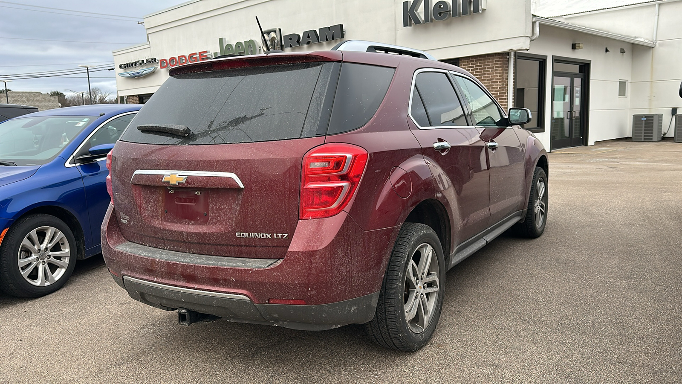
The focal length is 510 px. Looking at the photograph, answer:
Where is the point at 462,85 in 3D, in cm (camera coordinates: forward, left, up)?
(414, -99, 87)

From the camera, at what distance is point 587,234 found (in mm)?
5551

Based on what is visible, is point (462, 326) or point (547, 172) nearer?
point (462, 326)

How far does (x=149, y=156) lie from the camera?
9.25ft

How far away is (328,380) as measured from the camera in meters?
2.77

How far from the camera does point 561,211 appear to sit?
269 inches

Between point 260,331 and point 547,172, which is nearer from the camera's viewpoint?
point 260,331

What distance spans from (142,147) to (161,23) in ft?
71.1

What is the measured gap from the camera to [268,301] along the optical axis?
2.47 metres

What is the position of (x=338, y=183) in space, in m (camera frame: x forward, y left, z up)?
(2.42, 0.01, 0.04)

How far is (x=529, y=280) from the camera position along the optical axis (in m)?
4.20

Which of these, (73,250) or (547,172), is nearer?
(73,250)

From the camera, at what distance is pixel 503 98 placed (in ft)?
42.6

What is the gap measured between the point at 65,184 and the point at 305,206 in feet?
10.2

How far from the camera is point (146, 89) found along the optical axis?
23641 millimetres

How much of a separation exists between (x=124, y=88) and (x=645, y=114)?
22.8m

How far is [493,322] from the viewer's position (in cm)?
340

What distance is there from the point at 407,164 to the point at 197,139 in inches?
45.7

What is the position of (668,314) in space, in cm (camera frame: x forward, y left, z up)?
(343, -222, -83)

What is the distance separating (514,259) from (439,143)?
6.70 ft

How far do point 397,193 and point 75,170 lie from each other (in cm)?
337

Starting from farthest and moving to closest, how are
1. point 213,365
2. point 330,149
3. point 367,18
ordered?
point 367,18
point 213,365
point 330,149

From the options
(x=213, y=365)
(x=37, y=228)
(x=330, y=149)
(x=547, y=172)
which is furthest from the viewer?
(x=547, y=172)
